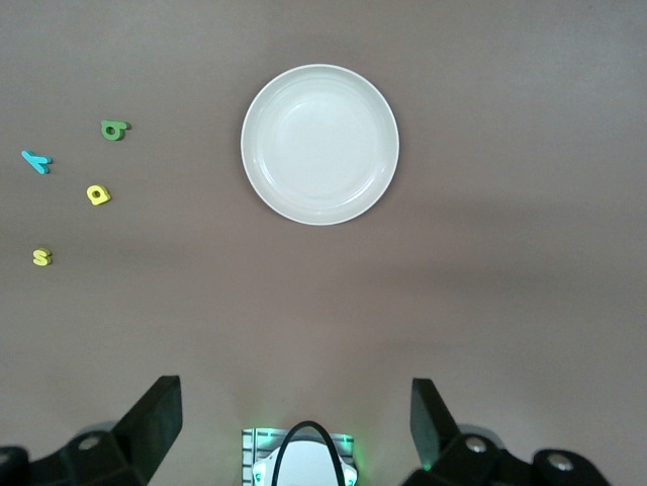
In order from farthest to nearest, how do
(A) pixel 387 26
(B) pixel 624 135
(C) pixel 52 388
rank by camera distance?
(C) pixel 52 388
(B) pixel 624 135
(A) pixel 387 26

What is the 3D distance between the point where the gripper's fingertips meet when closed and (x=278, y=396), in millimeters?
535

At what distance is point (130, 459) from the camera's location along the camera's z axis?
0.113m

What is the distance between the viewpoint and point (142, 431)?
0.117 meters

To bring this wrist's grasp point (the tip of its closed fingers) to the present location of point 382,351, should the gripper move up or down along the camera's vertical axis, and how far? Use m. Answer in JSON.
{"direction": "down", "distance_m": 0.111}

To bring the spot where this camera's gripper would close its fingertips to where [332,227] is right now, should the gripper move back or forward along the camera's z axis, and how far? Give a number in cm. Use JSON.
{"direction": "forward", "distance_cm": 38.9}

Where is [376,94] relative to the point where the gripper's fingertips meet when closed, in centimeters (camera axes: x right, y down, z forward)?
(7.2, -24.0, 30.6)

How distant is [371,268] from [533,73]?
1.069 ft

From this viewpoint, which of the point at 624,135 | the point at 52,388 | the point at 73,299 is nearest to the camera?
the point at 624,135

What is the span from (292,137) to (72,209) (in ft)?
1.084

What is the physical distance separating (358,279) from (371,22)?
33.8 centimetres

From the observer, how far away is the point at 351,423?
2.219 feet

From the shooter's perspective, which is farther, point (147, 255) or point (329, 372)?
point (329, 372)

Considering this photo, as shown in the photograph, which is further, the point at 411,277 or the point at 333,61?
the point at 411,277

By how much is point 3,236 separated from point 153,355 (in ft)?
0.912

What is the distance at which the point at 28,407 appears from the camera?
672mm

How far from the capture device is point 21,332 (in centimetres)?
62.0

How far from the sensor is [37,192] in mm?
541

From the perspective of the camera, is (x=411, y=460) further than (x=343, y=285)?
Yes

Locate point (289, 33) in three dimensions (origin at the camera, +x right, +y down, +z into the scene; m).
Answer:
(-0.044, -0.254, 0.469)

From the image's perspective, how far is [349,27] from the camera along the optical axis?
46.7 centimetres

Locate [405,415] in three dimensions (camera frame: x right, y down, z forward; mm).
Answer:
(137, 293, 668)

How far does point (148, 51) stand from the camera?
477 millimetres

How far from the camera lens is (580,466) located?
93mm

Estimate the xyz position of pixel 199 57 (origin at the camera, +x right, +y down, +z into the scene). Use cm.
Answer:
(-15.6, -23.1, 47.9)

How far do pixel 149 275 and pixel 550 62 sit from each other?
61.4cm

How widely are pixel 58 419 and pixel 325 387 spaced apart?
476 millimetres
